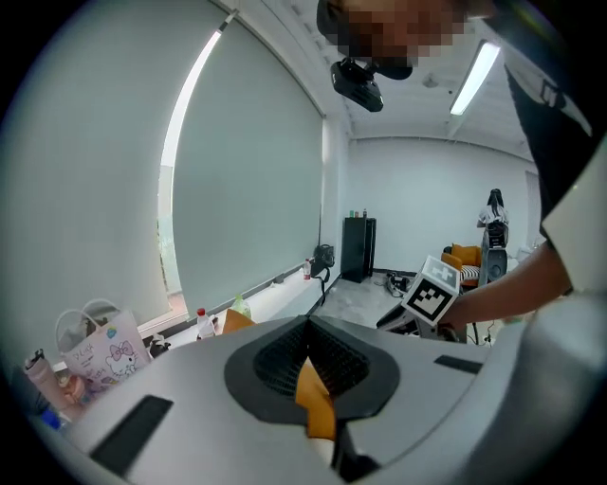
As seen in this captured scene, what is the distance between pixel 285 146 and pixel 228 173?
67.3 centimetres

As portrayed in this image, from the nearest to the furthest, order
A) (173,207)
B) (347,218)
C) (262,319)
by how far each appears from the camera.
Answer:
(173,207) < (262,319) < (347,218)

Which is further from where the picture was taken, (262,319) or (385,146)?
(385,146)

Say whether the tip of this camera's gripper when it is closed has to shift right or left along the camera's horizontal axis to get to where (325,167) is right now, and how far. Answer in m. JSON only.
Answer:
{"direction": "right", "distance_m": 0.275}

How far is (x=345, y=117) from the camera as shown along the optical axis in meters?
1.89

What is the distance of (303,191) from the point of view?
1.46 metres

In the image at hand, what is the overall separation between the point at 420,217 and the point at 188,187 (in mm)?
3170

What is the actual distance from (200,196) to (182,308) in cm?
56.7

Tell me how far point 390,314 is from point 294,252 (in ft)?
3.85

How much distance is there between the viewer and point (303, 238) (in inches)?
60.65

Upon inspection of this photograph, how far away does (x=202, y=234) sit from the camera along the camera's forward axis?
1.965 feet

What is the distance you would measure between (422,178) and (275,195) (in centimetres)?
275.7

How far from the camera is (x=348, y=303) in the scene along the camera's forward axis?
160.0cm

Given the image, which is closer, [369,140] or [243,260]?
[243,260]

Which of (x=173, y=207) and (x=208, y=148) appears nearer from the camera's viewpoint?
(x=173, y=207)

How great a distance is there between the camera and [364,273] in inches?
91.04

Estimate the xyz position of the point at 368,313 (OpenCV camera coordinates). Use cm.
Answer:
(68.4, 74.9, 140.5)

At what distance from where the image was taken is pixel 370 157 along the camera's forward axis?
2.45 meters

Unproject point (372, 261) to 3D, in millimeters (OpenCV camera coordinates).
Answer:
(1159, 305, 2356)

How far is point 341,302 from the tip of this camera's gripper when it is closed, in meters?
1.69

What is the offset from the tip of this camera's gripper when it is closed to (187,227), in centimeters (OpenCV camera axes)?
(-52.7, -12.7, 41.8)

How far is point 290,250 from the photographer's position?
1.33m

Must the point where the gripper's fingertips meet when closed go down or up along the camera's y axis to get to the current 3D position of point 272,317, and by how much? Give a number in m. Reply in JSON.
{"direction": "down", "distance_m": 0.396}

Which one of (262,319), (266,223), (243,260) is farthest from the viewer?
(266,223)

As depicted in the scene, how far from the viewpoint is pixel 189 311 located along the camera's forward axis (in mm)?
533

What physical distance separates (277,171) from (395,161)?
250.1cm

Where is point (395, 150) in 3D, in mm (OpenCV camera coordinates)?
(1732, -1829, 2224)
